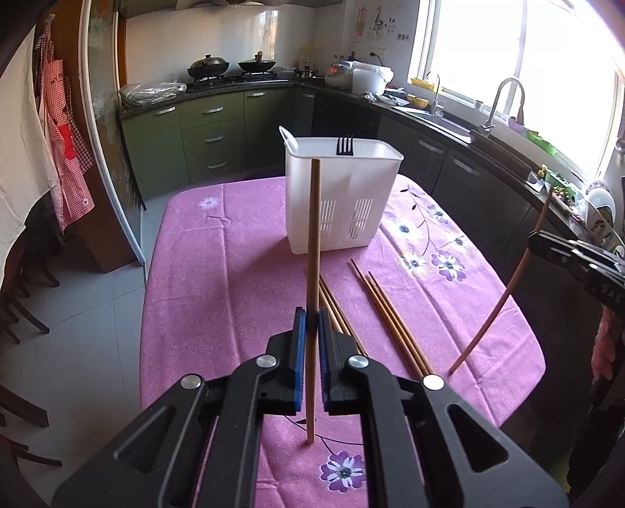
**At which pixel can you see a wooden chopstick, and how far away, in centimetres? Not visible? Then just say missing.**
column 313, row 250, 13.6 centimetres

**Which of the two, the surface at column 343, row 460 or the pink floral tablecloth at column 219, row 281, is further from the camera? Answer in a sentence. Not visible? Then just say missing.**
Ranking the surface at column 343, row 460 and the pink floral tablecloth at column 219, row 281 by depth, the farther comes out as the pink floral tablecloth at column 219, row 281.

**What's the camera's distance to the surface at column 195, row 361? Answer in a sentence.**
From the lens, the surface at column 195, row 361 is about 23.2 centimetres away.

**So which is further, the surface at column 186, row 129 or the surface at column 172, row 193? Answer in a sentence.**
Ranking the surface at column 186, row 129 and the surface at column 172, row 193 by depth, the farther comes out as the surface at column 172, row 193.

